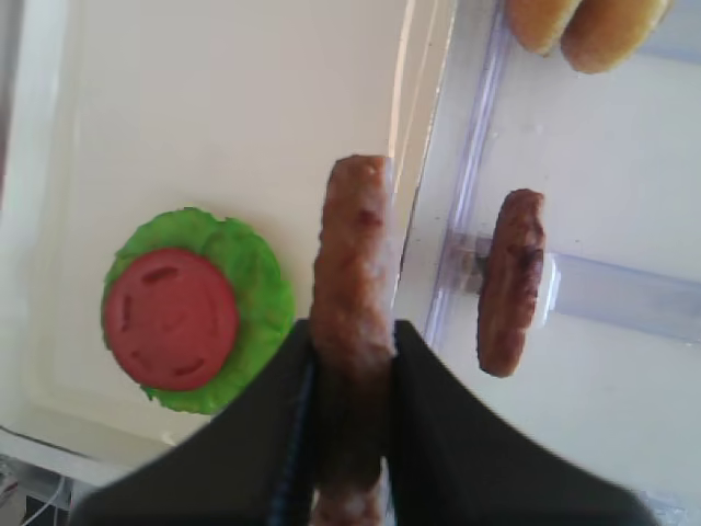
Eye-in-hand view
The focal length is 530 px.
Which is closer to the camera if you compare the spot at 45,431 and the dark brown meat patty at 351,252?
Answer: The dark brown meat patty at 351,252.
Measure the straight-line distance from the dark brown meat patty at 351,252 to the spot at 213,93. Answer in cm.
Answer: About 25.9 cm.
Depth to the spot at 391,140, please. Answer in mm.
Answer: About 314 mm.
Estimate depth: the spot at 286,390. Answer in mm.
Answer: About 86 mm.
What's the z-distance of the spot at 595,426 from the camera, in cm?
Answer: About 31.2 cm.
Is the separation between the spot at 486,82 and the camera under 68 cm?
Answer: Yes.
